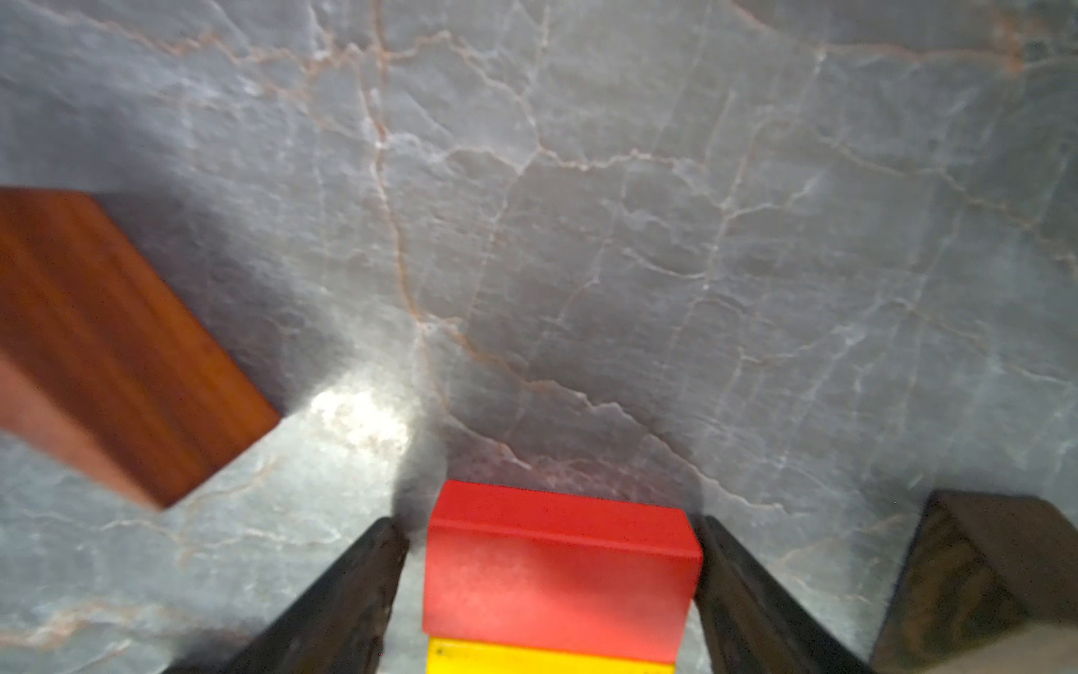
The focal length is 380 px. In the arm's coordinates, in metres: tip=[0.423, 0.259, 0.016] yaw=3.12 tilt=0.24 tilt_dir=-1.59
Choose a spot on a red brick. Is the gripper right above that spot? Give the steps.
Red brick: pixel (560, 571)
Spot straight below the gripper: (541, 546)
Offset right in the image ≈ 0.004 m
Offset up in the image ≈ 0.006 m (measured in the arm's xy plane; from this camera angle, the point appears below the landing spot)
Image right, in the arm's axes = (cos(yaw), sin(yaw)) = (cos(3.12), sin(3.12)) = (-1.000, 0.022)
Image up, in the arm's axes = (-sin(yaw), cos(yaw)) = (-0.022, -1.000)
Move = offset right × image right + offset up × image up = 0.004 × (-1.000, 0.022) + 0.006 × (-0.022, -1.000) = (-0.004, -0.006) m
Goal = tip + move = (0.423, 0.259) + (-0.004, -0.006) = (0.419, 0.253) m
Length of the move = √((-0.004)² + (-0.006)²) = 0.007 m
Lined up (within 0.02 m)? 0.007 < 0.02, so yes
